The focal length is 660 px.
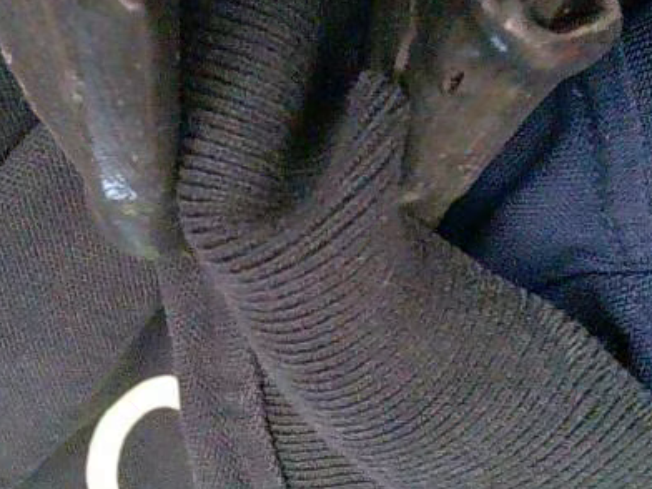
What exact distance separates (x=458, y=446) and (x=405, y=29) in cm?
4.8

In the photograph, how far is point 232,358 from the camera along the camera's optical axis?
88 mm

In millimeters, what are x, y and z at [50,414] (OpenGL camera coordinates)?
(-51, -31, -114)

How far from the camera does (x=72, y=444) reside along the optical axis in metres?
0.122

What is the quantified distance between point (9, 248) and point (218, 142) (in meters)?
0.056

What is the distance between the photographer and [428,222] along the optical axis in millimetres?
79

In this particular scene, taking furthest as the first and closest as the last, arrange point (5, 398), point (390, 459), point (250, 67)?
point (5, 398), point (390, 459), point (250, 67)

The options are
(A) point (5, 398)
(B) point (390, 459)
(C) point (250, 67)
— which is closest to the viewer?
(C) point (250, 67)

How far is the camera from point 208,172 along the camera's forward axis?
0.061 m

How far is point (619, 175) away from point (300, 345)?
0.045 metres

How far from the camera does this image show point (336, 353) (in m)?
0.072

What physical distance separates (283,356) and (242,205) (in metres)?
0.019

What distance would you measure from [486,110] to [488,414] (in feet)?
0.116

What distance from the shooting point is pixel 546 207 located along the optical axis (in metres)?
0.086

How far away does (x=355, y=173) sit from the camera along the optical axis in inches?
2.59

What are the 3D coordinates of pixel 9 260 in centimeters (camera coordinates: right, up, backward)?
(-5.0, -0.2, -9.9)

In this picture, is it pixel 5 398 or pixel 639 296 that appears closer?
pixel 639 296

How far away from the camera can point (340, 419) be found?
0.078m

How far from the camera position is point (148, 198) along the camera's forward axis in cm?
6.2

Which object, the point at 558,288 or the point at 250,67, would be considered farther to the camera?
the point at 558,288

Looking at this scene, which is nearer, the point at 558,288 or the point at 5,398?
the point at 558,288

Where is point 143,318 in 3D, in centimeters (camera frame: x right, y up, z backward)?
(-3.0, -1.2, -10.6)

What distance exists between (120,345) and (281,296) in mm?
52
